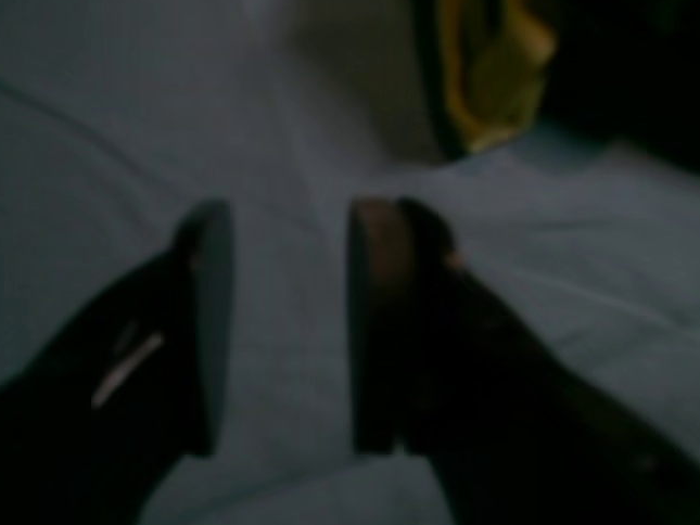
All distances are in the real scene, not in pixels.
- Quick check: how far is pixel (402,75) from pixel (176,74)? Round it. Answer in a sentence.
- Pixel (402,75) and pixel (176,74) sit about 9cm from each other.
- Say whether pixel (494,110) sits closer to the lens than pixel (96,214) does.
- No
- how far away is pixel (610,303) from the camera in this shot
Round it. Answer in a sentence.
- Measured from the camera, pixel (610,303) is 25cm away.
- Tell me how far it is between pixel (494,110) and pixel (96,214). Round it. Answer in a sentence.
- Between pixel (494,110) and pixel (96,214), the distance is 15cm.
- Measured from the camera, is pixel (46,136) farther than pixel (402,75)?
- No
